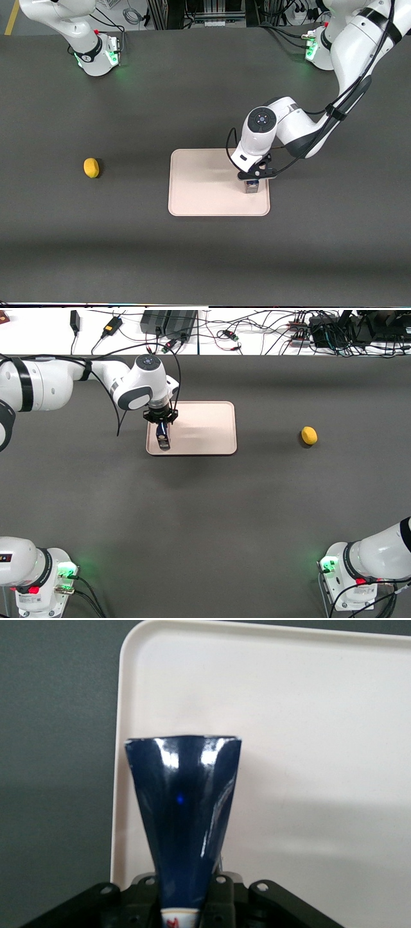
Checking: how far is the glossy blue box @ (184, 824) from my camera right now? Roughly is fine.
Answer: 10 centimetres
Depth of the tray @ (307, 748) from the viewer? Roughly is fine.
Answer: 20 centimetres
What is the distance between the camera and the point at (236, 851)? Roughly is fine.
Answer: 21 centimetres
